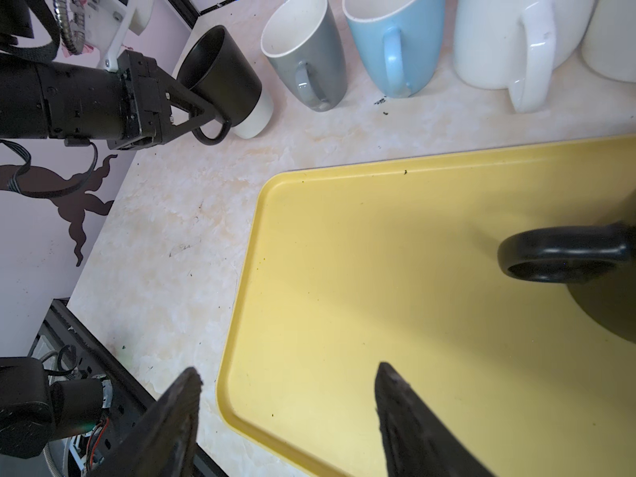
**Question:** From where this photo was taken, how far away is point 174,35? Give it in cm.
**Answer:** 60.6

**Question:** Which one's nearer, point 211,292 or point 386,373?
**Answer:** point 386,373

**Question:** Please estimate how far point 174,35 lies from point 386,373. Give it in cm.
**Answer:** 81.5

**Question:** Estimate the camera's range to point 346,138. Give it in cm.
**Answer:** 33.1

**Question:** i need the depth for point 454,151
Give it in cm.
**Answer:** 27.3

**Question:** If I drew a straight line from point 454,151 to point 211,292, how long would it be? Give it in cm.
**Answer:** 32.1

**Question:** Point 96,395 or point 546,62: which one is farther away from the camera?
**Answer:** point 96,395

